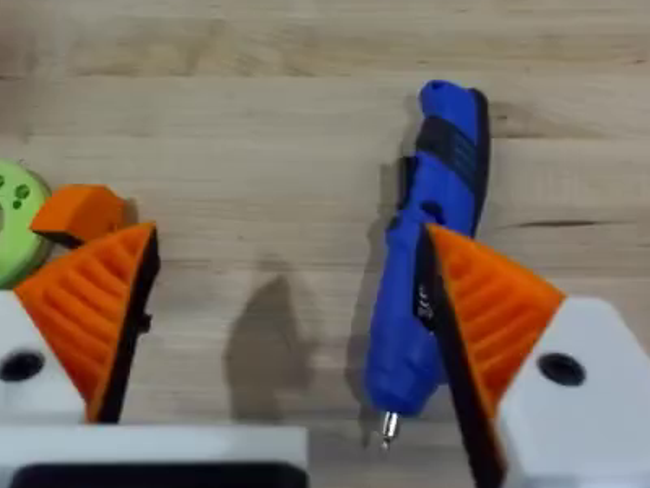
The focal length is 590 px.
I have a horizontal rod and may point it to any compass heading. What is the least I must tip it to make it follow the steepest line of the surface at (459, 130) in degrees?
3
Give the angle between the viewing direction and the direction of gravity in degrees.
10
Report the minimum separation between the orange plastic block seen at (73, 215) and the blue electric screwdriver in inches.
6.2
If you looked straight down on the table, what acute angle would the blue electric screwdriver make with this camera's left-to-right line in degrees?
76
